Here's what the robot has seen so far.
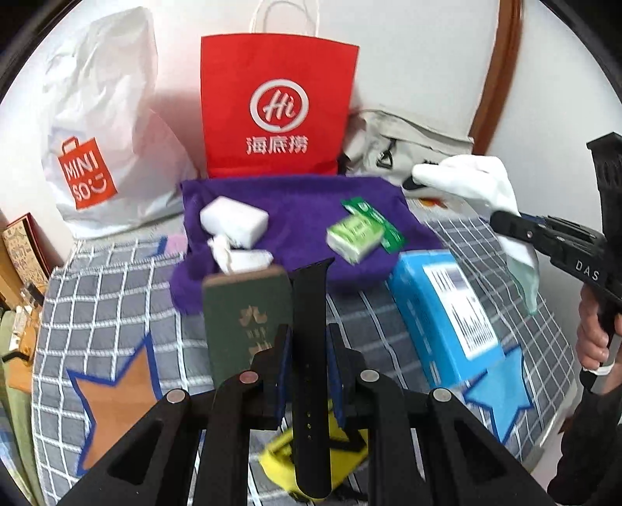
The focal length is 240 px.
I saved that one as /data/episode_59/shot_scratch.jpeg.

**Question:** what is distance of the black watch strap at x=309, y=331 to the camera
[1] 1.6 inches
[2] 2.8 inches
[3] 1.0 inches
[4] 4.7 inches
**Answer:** [4]

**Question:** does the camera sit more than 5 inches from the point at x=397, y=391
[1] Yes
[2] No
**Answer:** [2]

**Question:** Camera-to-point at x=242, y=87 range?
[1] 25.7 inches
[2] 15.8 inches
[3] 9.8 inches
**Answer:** [3]

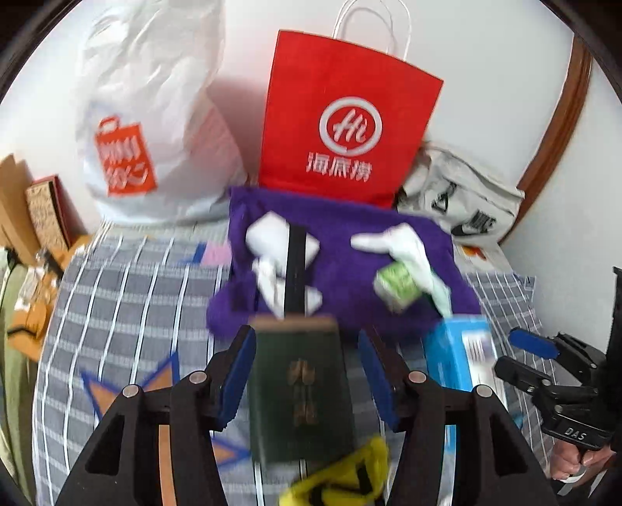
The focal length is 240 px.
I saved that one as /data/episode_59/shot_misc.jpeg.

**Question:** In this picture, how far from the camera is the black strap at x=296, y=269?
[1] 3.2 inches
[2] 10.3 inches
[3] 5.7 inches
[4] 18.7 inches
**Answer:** [2]

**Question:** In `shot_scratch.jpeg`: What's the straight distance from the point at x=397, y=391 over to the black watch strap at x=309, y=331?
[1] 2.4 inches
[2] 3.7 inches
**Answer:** [1]

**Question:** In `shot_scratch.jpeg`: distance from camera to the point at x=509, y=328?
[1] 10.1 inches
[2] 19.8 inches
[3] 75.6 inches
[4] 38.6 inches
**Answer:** [1]

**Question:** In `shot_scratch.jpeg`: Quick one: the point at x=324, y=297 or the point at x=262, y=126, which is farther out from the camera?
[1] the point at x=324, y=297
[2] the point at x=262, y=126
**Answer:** [2]

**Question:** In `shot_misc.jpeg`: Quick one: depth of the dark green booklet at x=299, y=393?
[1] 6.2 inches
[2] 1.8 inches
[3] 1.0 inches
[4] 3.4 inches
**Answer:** [1]

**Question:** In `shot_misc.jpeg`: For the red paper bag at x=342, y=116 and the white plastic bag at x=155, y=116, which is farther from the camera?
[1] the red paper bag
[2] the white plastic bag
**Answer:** [1]

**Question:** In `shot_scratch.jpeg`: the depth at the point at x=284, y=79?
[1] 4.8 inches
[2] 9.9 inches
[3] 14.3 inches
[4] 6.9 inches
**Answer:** [2]

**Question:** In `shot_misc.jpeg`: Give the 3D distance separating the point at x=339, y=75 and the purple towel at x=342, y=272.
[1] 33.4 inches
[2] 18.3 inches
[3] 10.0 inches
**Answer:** [3]

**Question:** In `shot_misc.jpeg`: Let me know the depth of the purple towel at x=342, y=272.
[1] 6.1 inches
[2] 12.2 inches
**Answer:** [2]

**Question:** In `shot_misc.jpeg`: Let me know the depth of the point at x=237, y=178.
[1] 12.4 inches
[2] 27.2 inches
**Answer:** [1]

